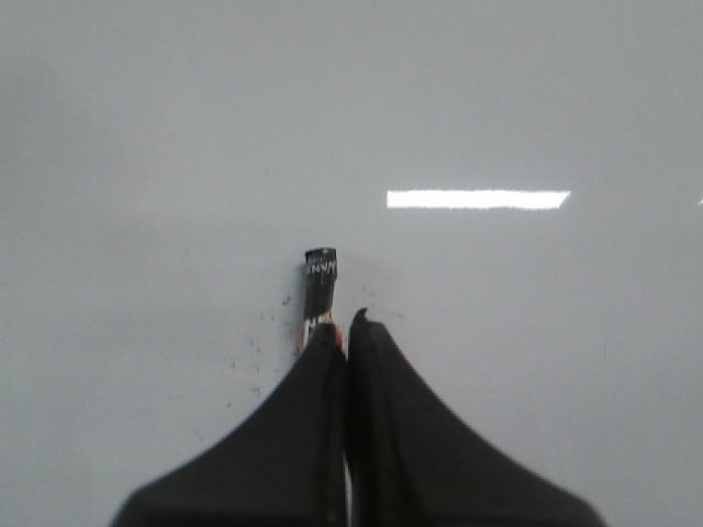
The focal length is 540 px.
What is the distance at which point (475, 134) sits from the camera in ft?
1.20

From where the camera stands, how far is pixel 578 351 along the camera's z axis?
0.37m

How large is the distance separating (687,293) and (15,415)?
470 millimetres

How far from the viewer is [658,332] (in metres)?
0.37

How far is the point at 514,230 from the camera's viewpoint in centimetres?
36.9

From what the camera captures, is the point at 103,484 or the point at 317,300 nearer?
the point at 317,300

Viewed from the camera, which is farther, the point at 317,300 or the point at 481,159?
the point at 481,159

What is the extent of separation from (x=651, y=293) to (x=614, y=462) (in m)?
0.12

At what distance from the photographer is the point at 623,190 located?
36.8 cm

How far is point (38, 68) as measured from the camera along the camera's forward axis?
0.37 metres

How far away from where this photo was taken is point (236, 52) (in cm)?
36.4

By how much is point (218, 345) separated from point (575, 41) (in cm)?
31.7

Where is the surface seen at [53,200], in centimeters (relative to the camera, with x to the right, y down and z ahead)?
(-20.3, -2.6, 36.8)

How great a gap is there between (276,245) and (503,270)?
15.7cm

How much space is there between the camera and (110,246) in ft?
1.21

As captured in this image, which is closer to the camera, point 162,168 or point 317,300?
point 317,300

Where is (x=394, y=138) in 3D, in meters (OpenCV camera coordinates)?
(0.029, -0.068, 0.366)

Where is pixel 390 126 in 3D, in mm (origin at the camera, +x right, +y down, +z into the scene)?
(26, -76, 366)

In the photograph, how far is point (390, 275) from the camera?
1.216 feet

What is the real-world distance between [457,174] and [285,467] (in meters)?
0.32

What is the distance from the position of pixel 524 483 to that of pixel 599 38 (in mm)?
369
